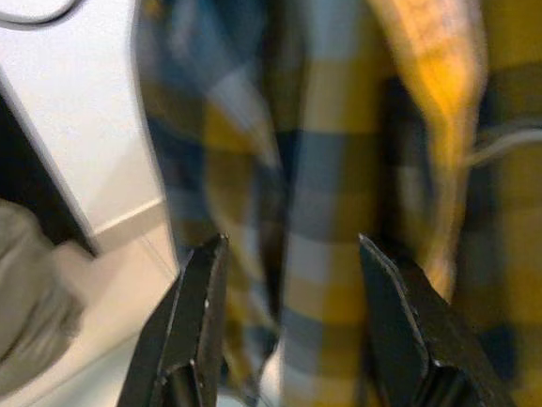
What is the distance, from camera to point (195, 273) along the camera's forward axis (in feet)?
0.291

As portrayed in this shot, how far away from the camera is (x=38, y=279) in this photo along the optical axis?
88.6 centimetres

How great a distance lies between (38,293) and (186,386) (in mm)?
994

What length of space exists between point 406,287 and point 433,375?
0.060 ft

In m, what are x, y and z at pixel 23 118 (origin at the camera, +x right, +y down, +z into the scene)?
(-0.569, -0.195, 0.854)

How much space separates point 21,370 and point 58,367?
78 mm

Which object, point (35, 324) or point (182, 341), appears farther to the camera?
point (35, 324)

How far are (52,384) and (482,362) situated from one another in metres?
1.067

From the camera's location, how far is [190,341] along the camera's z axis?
0.072 m

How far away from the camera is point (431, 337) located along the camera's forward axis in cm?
7.4

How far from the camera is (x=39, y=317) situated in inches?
35.45

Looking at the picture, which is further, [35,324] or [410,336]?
[35,324]

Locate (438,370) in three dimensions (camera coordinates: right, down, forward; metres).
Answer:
(0.030, 0.030, 0.070)

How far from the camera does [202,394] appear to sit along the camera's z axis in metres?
0.071

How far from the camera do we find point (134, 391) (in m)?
0.066

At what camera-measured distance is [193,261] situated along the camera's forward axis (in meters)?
0.094

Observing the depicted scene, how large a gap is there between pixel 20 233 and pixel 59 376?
0.355m

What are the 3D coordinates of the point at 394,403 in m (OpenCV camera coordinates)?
(0.026, 0.042, 0.081)

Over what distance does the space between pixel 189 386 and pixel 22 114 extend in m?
0.990

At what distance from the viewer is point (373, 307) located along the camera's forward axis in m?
0.099

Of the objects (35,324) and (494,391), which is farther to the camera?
(35,324)
